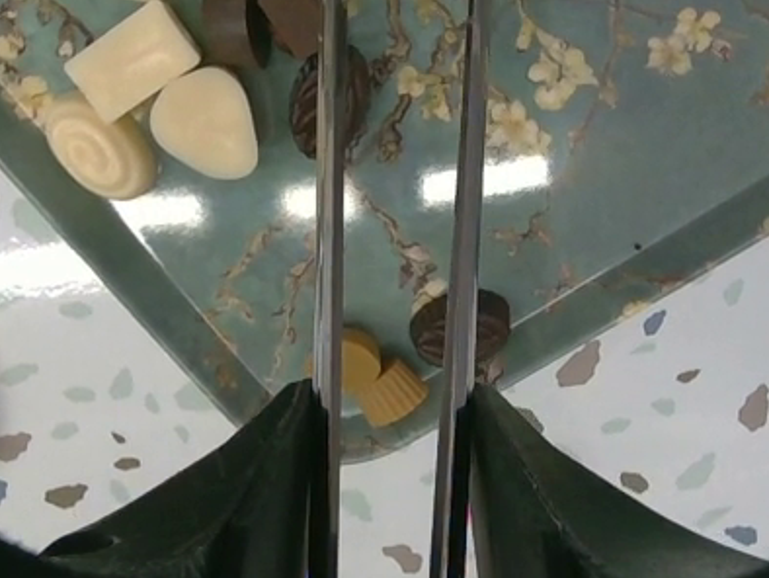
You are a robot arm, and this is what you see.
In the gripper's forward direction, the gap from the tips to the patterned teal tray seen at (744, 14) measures 5.5 in.
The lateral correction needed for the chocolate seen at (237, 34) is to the left.
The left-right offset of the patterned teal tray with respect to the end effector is 4.3 in to the right.
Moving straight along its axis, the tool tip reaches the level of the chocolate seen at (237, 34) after 4.5 in.
